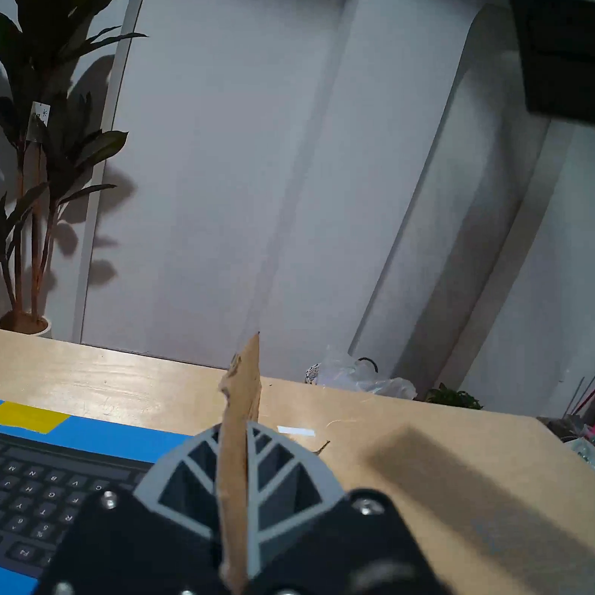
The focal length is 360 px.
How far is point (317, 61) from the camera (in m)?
1.430
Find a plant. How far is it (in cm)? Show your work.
Position in the image: (442, 392)
Edge pixels: (428, 391), (475, 398)
Apparent size = √((475 - 428)² + (398 - 391)²) = 48 px
Real size ≈ 25.3 cm
Distance from the camera = focal length × real size / apparent size = 360 × 25.3 / 48 = 189.8 cm
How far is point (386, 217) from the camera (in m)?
1.560
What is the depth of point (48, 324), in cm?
146.7
